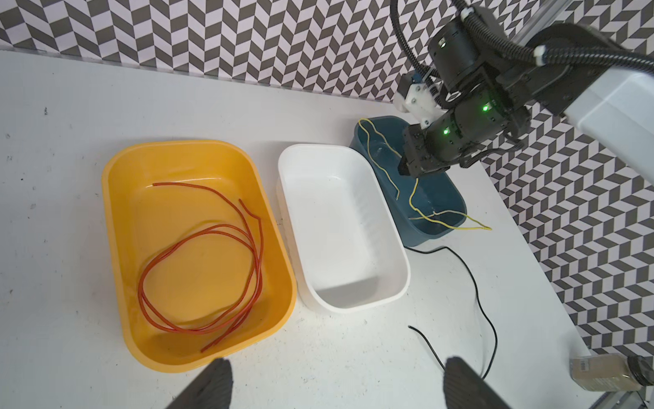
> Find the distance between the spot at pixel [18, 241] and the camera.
30.9 centimeters.
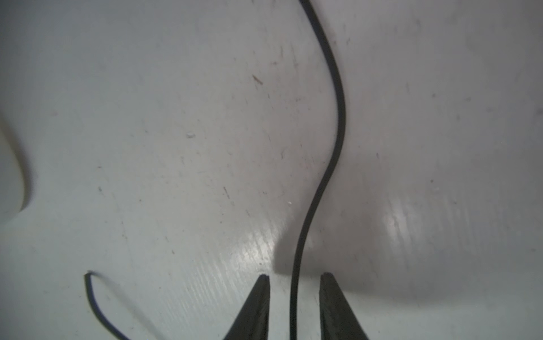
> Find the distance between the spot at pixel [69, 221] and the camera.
13.8 centimeters.
